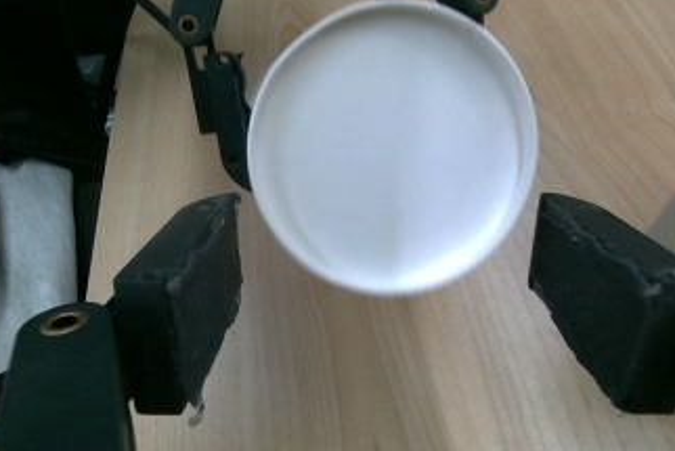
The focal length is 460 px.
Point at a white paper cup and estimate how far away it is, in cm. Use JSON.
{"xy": [395, 131], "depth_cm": 12.2}
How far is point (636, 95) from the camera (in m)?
0.243
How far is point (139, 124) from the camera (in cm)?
29.4
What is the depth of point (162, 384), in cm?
6.9
